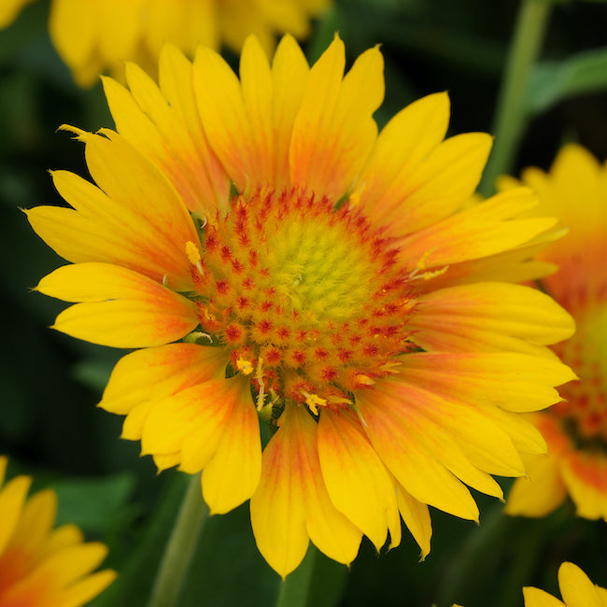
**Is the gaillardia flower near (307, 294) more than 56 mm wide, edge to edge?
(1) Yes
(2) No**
1

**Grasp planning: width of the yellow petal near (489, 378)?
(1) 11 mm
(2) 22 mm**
1

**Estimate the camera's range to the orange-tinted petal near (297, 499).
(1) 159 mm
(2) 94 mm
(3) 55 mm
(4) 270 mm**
1

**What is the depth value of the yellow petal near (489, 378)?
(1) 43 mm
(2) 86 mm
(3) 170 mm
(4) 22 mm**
3

